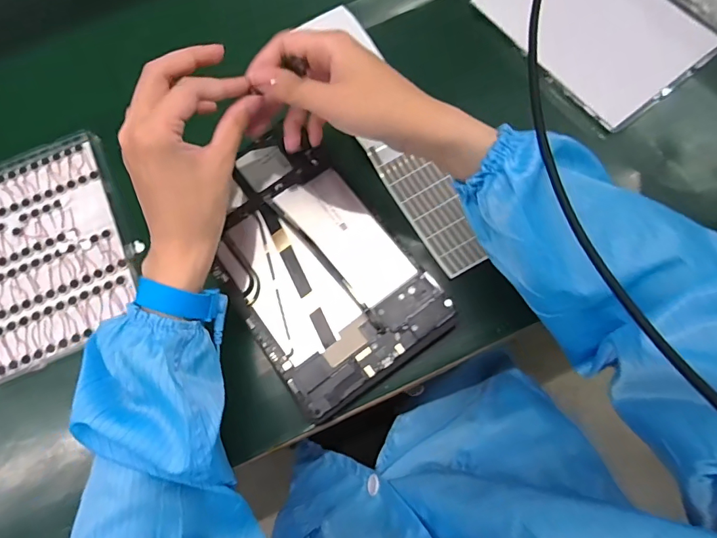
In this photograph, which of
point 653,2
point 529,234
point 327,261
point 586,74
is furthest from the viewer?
point 586,74

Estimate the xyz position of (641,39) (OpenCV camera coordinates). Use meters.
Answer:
(0.306, -0.250, 0.502)

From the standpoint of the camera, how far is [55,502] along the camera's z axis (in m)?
0.35

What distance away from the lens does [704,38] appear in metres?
0.47

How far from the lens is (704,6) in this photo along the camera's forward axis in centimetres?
46.4

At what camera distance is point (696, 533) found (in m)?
0.24

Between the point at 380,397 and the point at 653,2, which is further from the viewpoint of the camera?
the point at 653,2

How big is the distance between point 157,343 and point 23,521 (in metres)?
0.23

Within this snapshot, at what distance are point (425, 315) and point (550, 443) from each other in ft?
0.94

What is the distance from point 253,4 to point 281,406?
1.805 feet

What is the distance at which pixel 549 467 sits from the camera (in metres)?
0.51

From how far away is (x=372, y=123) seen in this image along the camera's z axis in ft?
0.96

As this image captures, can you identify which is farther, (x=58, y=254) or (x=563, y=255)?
(x=58, y=254)

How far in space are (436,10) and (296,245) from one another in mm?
317

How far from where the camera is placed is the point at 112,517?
28.2 cm

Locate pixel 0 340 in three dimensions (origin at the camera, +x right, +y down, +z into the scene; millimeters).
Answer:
(-332, 66, 384)

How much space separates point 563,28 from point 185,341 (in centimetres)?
55.4

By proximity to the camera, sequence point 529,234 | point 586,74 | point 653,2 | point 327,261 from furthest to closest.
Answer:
1. point 586,74
2. point 653,2
3. point 327,261
4. point 529,234

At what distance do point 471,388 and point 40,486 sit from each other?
452 mm

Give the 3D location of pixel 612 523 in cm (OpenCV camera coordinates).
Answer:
(14.6, 14.7, 26.6)

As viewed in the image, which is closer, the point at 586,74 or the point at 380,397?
the point at 380,397

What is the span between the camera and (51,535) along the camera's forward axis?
0.35m

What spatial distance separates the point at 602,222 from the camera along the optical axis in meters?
0.31
